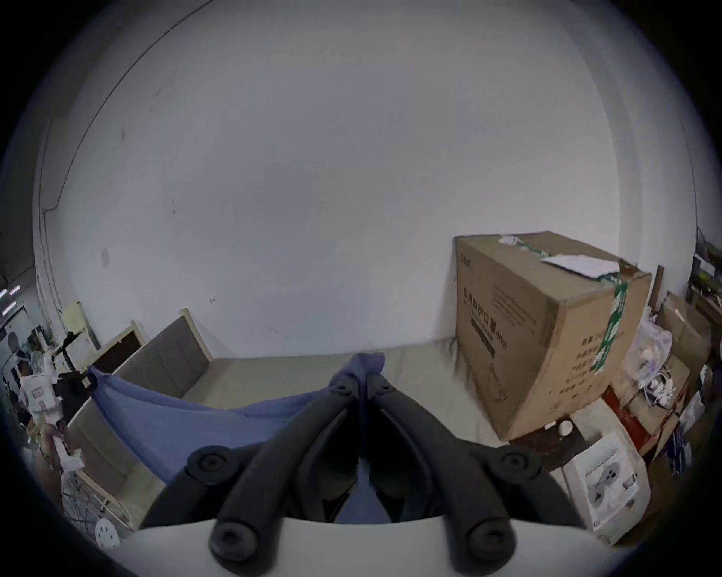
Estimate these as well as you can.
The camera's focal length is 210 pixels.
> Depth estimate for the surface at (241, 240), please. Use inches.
33.8 inches
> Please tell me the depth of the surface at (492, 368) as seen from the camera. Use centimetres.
56.2 centimetres
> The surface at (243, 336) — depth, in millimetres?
1054 millimetres
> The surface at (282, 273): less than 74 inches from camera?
Yes
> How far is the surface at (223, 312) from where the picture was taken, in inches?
39.2 inches
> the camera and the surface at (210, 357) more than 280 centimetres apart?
No
